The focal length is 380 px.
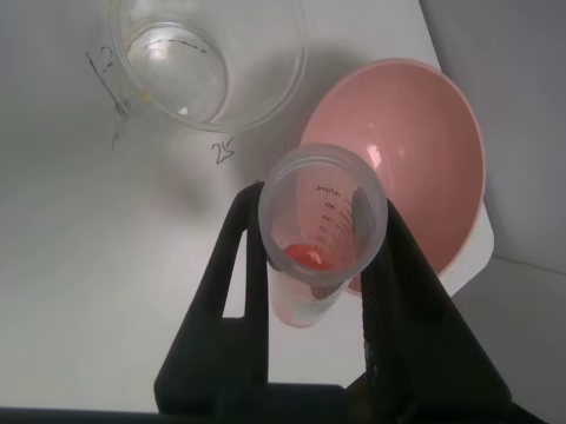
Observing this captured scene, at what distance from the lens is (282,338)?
304mm

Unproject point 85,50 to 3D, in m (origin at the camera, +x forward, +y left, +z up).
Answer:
(0.224, 0.117, 0.096)

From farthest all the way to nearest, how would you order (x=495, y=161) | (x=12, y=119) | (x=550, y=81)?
(x=495, y=161) → (x=550, y=81) → (x=12, y=119)

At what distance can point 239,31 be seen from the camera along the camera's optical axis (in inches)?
10.27

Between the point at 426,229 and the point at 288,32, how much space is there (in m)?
0.177

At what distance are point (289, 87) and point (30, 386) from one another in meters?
0.261

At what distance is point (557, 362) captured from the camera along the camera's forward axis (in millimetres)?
453

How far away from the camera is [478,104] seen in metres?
0.328

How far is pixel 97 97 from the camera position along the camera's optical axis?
0.230 meters

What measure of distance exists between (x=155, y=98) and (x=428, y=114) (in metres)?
0.186

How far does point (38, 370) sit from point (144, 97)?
0.602 feet

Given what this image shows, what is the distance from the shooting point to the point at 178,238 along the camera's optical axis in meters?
0.260

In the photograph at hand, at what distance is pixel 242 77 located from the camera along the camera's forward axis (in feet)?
0.870

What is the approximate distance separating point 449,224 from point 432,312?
0.217m

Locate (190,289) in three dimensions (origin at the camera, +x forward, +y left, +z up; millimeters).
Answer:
(268, 65, -54)

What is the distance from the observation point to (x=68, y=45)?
0.220 metres

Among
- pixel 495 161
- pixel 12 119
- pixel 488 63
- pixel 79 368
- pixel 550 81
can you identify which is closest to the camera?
pixel 12 119

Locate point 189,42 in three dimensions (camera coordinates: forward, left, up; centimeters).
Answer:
(24.7, 6.1, 10.9)

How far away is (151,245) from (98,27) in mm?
137

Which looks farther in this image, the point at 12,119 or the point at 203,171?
the point at 203,171

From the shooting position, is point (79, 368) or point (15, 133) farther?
point (79, 368)

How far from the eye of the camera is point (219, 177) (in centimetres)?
26.7

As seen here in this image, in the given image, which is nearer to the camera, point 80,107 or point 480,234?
point 80,107
